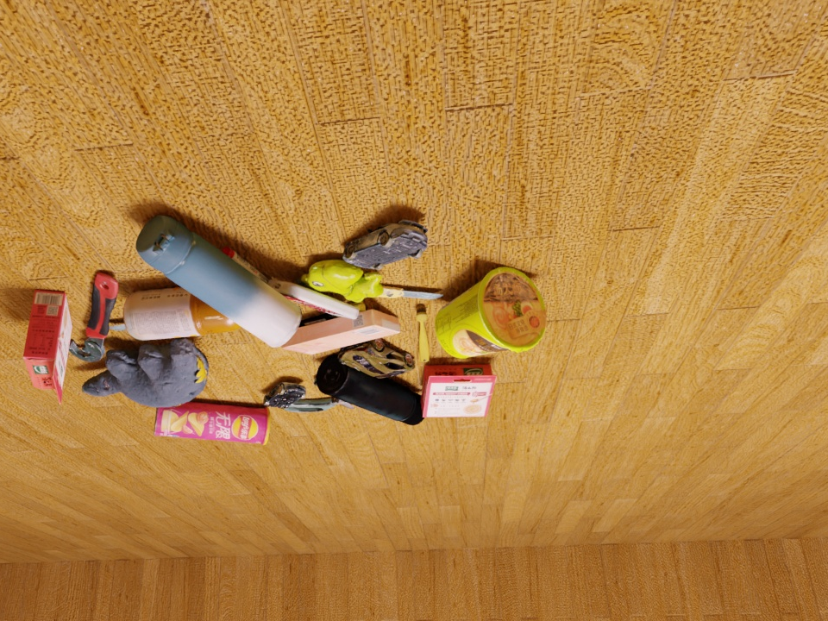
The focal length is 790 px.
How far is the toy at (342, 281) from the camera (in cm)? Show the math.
Edge pixels: (308, 267), (382, 293)
Physical span across the line of sight ~ 10.1 cm
Span in pixels = sqrt((382 - 308)**2 + (293 - 267)**2) = 78 px
Depth = focal length * physical span / span in pixels = 790 * 10.1 / 78 = 102.3 cm
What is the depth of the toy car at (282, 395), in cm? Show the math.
Edge pixels: (265, 395), (304, 395)
Physical span across the line of sight ~ 7.0 cm
Span in pixels = 304 - 265 = 39 px
Depth = focal length * physical span / span in pixels = 790 * 7.0 / 39 = 141.8 cm
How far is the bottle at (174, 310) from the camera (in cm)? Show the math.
Edge pixels: (125, 330), (232, 321)
Physical span across the line of sight ~ 14.4 cm
Span in pixels = sqrt((232 - 125)**2 + (330 - 321)**2) = 107 px
Depth = focal length * physical span / span in pixels = 790 * 14.4 / 107 = 106.3 cm
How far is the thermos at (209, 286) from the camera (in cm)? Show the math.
Edge pixels: (141, 229), (295, 333)
Physical span across the line of sight ~ 22.5 cm
Span in pixels = sqrt((295 - 141)**2 + (333 - 229)**2) = 186 px
Depth = focal length * physical span / span in pixels = 790 * 22.5 / 186 = 95.6 cm
